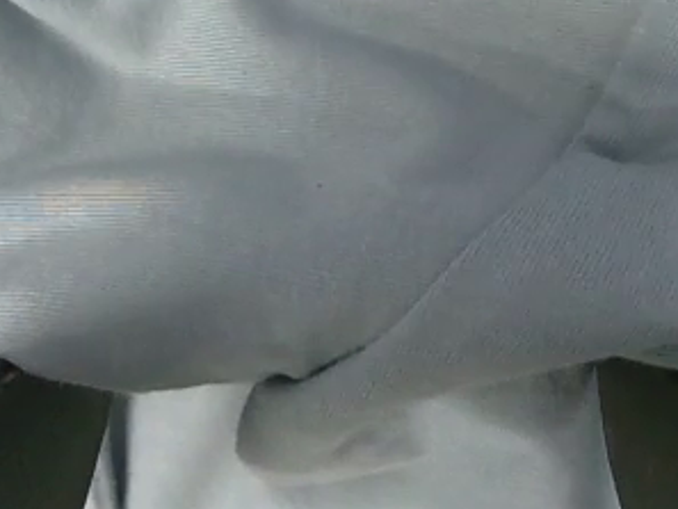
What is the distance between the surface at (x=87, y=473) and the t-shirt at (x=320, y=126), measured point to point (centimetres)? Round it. Straight line: 6 centimetres.
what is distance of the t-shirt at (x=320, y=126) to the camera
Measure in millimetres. Depth: 141 millimetres.
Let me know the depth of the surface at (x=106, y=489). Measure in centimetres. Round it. The depth is 18 centimetres.
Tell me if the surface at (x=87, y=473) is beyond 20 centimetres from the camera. No
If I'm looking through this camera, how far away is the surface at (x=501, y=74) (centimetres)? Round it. It's about 14 centimetres away.
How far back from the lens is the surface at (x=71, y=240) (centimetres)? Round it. Looks like 14 centimetres.
